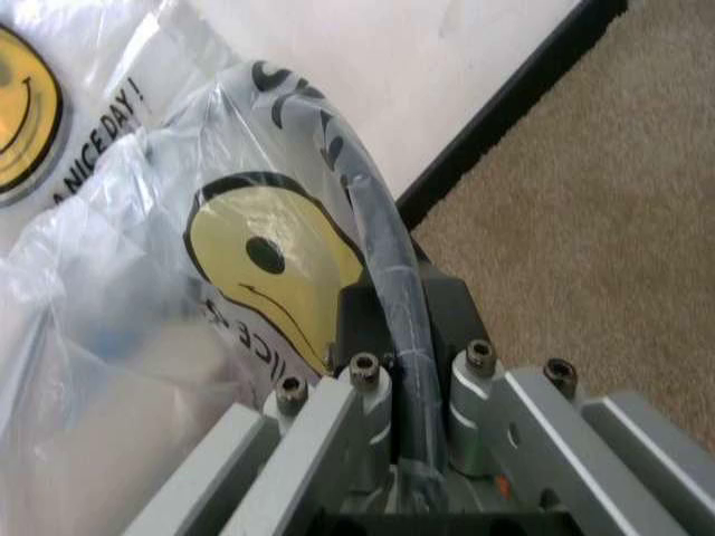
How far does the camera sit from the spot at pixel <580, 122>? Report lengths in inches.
roughly 16.9 in
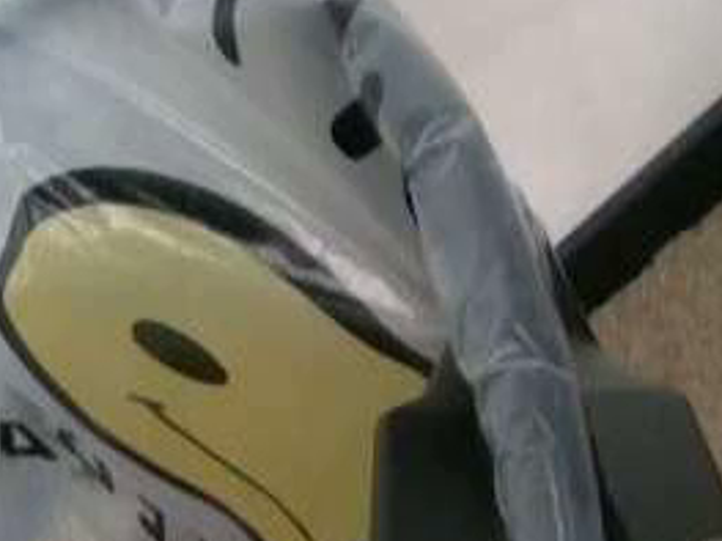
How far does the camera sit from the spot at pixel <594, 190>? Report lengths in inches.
roughly 20.4 in
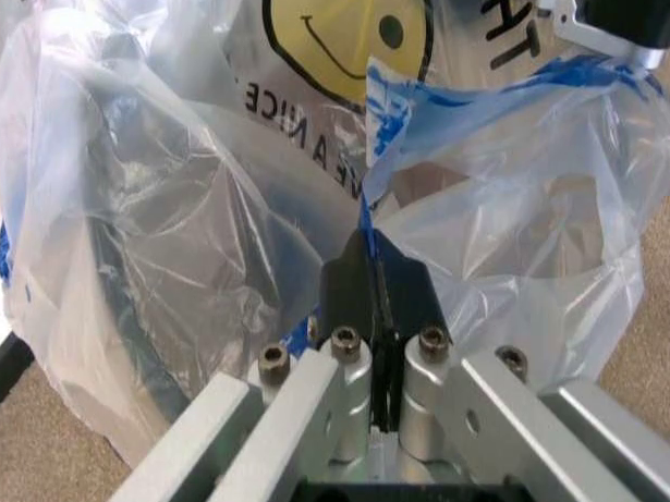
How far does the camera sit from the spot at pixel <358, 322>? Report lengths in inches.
roughly 3.9 in
